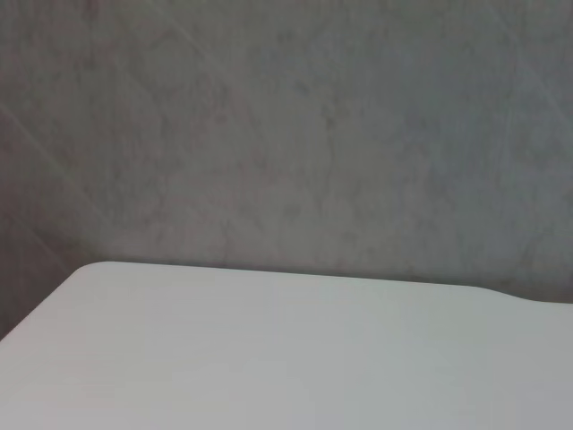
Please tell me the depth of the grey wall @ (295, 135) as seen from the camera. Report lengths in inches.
19.2 inches
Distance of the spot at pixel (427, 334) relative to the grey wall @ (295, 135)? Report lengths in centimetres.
20.3 centimetres
